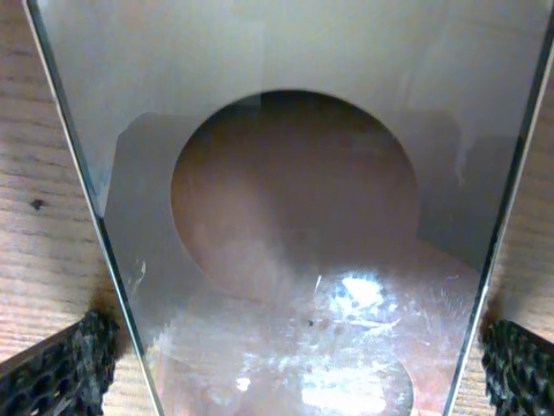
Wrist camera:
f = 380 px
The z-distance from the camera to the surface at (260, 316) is 93 mm.
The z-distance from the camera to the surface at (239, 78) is 67 mm.
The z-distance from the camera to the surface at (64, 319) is 100 mm.
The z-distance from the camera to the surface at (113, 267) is 90 mm.
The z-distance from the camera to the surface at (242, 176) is 76 mm.
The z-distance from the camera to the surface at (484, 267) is 82 mm.
